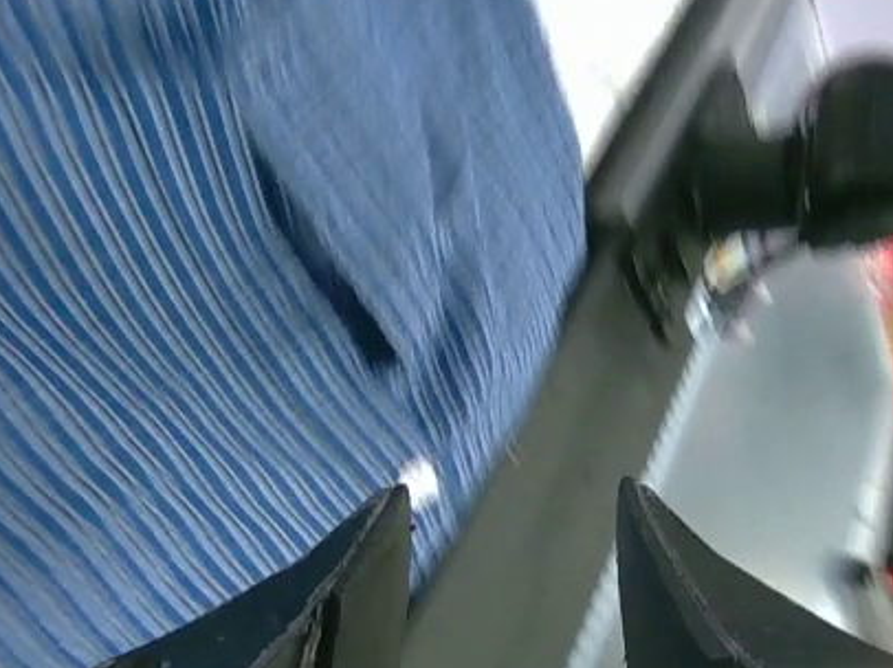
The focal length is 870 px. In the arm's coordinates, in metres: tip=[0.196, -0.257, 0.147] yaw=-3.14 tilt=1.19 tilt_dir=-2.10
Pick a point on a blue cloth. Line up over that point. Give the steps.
Blue cloth: pixel (194, 192)
Going straight down, the gripper lands at: (185, 484)
Gap right in the picture ≈ -0.006 m
Gap up in the picture ≈ 0.071 m
Picture right, in the arm's axes = (cos(yaw), sin(yaw)) = (cos(-3.14), sin(-3.14)) = (-1.000, -0.002)
Picture up, in the arm's axes = (-sin(yaw), cos(yaw)) = (0.002, -1.000)
Move = gap right × picture right + gap up × picture up = -0.006 × (-1.000, -0.002) + 0.071 × (0.002, -1.000) = (0.006, -0.071) m
Goal = tip + move = (0.196, -0.257) + (0.006, -0.071) = (0.202, -0.328) m
Length of the move = √(0.006² + (-0.071)²) = 0.071 m
Lined up to begin with (within 0.02 m)? 0.071 ≥ 0.02, so no
